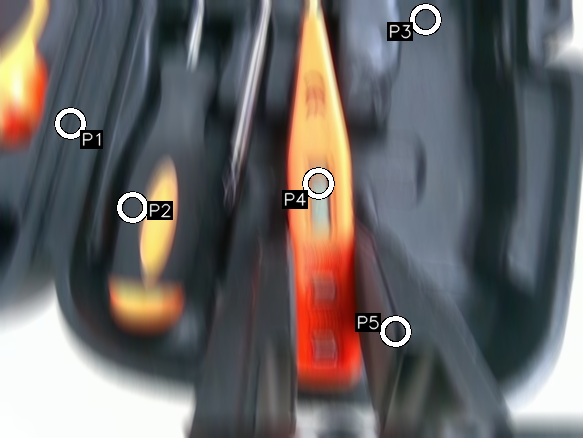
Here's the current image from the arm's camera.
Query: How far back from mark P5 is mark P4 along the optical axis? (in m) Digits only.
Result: 0.027
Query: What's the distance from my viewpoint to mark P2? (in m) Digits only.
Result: 0.104
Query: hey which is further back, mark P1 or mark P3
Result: mark P3
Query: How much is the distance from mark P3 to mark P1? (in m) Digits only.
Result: 0.125
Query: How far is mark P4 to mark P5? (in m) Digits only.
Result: 0.041
